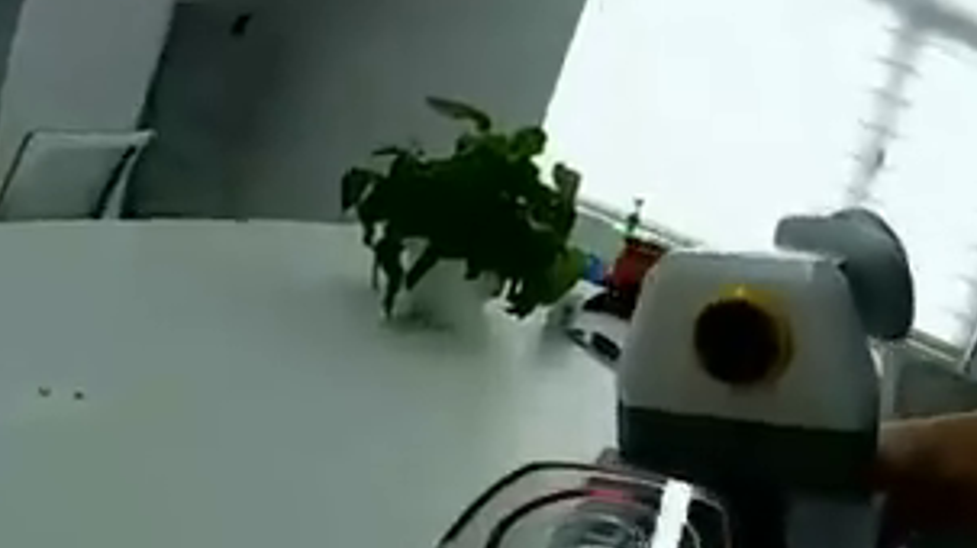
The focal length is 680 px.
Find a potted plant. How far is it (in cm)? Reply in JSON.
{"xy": [469, 230], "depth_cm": 93.8}
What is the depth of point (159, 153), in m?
3.190
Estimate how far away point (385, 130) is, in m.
2.728
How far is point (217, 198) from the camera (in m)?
3.075
